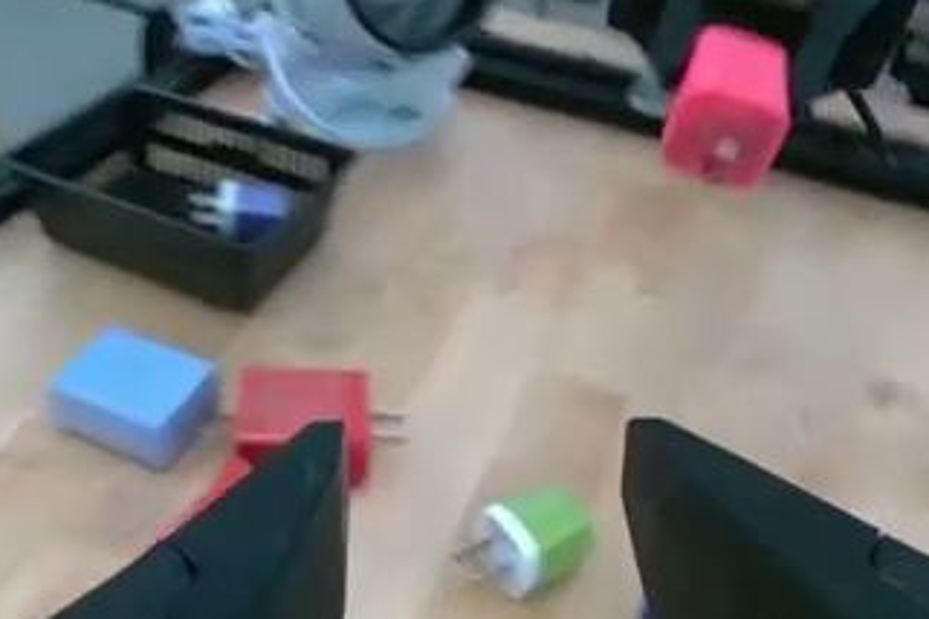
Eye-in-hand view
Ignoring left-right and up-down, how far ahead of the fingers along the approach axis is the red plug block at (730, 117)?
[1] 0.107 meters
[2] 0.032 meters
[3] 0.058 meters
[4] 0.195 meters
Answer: 4
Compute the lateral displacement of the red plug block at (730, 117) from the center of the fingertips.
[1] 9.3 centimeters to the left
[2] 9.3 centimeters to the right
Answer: 2
